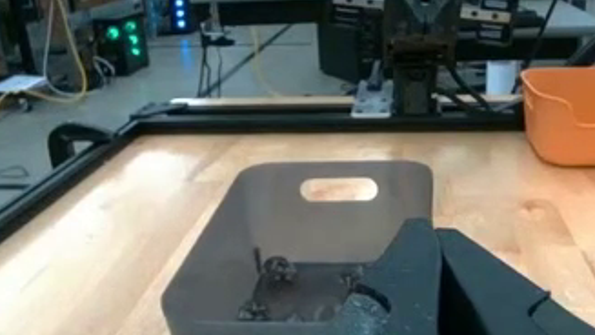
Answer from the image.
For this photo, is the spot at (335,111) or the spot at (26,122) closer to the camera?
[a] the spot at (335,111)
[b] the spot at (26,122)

a

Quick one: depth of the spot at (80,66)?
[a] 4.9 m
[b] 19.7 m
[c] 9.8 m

a

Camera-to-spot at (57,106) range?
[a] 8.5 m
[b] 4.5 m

b

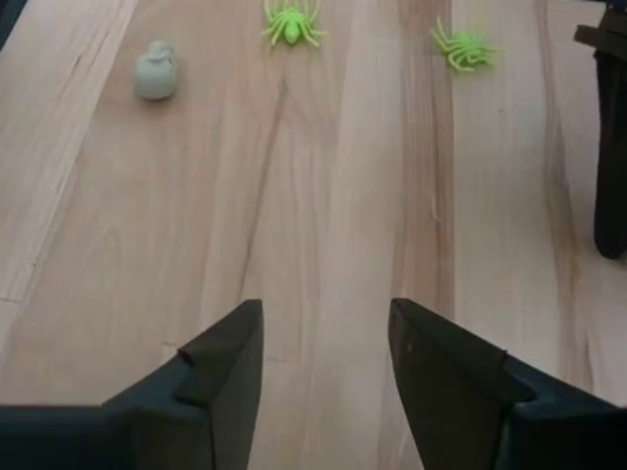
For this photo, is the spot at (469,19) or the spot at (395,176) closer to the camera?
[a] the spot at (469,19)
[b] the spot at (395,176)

b

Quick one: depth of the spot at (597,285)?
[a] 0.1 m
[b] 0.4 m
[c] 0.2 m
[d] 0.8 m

c

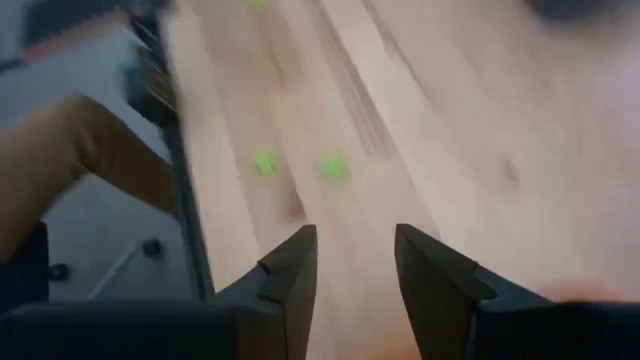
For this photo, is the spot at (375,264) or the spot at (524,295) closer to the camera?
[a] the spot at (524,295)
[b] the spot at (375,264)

a

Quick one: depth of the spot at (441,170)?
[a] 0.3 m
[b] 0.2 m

a

